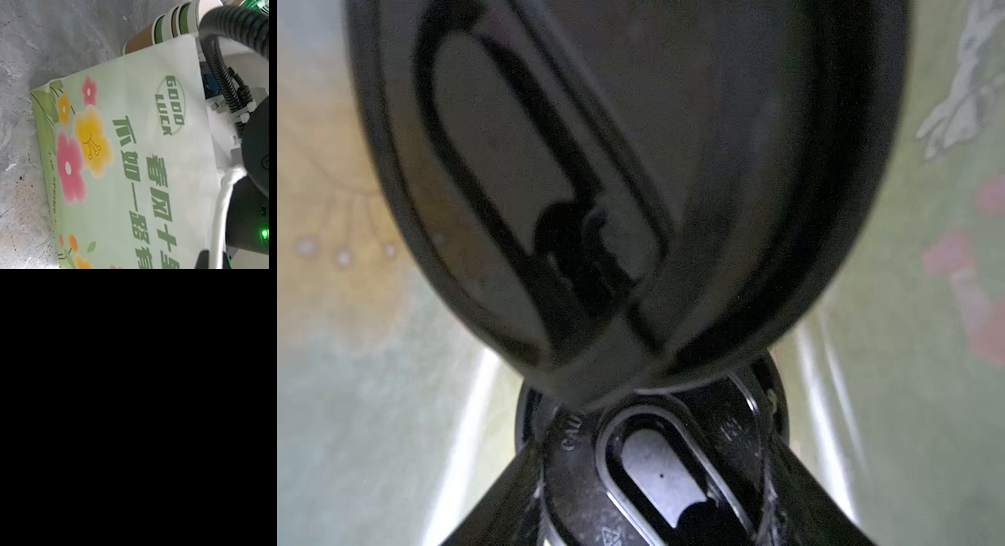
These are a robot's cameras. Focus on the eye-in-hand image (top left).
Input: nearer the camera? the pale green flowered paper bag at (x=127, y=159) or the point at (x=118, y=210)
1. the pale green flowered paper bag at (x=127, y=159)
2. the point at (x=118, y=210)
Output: 1
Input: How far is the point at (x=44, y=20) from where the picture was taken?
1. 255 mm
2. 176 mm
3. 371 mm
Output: 3
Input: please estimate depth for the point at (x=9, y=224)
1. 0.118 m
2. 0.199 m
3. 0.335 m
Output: 3
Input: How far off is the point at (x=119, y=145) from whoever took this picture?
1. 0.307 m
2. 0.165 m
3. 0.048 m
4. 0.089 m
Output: 2
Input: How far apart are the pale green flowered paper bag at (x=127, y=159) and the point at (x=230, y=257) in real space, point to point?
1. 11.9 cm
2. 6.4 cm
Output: 1
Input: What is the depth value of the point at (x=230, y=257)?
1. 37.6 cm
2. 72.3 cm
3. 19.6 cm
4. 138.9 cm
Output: 3
